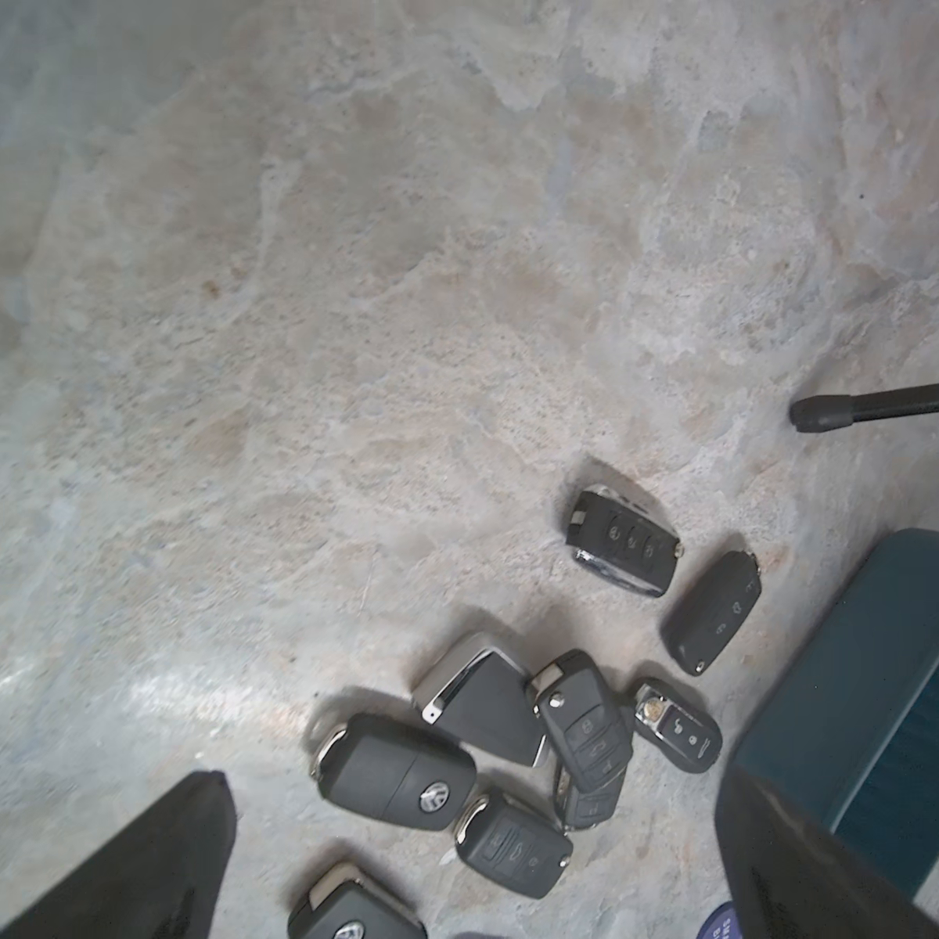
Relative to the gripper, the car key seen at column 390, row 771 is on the left.
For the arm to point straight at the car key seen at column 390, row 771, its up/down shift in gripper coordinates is 89 mm down.
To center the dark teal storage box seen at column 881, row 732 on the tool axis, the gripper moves 212 mm to the right and 141 mm down.
